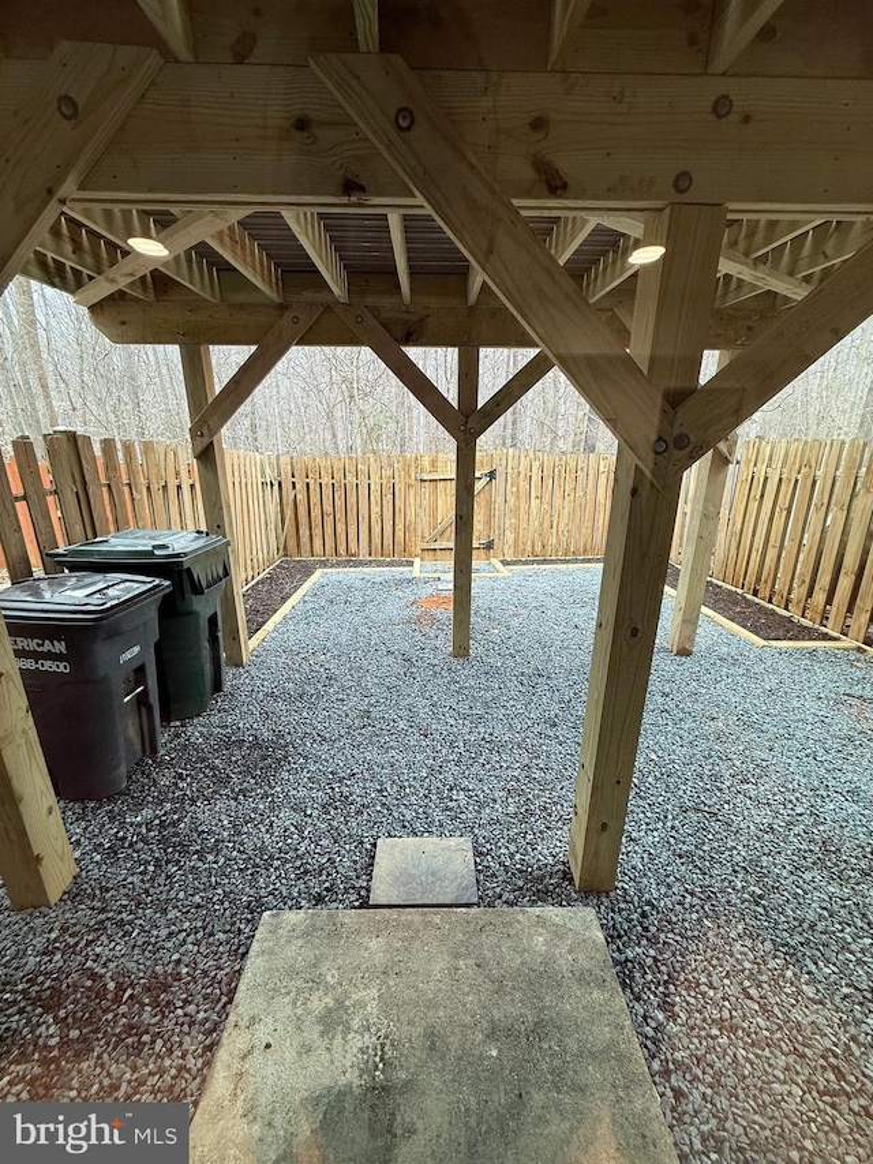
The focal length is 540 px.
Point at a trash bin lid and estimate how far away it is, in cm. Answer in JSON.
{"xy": [143, 546], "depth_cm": 279.8}
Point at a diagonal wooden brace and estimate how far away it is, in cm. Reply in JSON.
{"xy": [498, 246], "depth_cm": 145.2}
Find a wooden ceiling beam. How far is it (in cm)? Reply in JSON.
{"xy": [334, 332], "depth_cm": 340.5}
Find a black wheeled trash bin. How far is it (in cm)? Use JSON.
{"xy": [176, 609], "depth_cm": 283.3}
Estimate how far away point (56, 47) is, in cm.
139.4
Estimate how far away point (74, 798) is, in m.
2.377
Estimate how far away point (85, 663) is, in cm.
222.1
